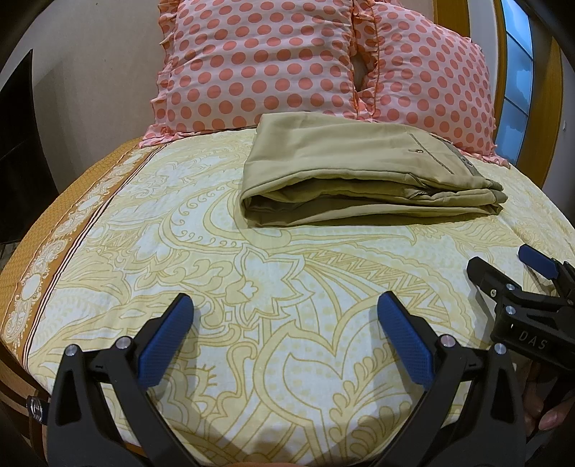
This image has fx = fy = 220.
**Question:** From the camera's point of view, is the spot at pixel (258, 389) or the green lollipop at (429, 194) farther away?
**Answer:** I can't tell, because I don't see any green lollipop.

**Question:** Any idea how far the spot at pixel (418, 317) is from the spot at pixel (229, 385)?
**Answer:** 0.092 meters

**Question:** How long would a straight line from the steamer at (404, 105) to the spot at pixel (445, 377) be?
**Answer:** I can't tell, because I don't see any steamer.

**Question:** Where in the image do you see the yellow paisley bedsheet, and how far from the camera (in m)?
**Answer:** (288, 287), 0.127 meters

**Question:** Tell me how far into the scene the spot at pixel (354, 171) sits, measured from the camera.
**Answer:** 0.157 meters

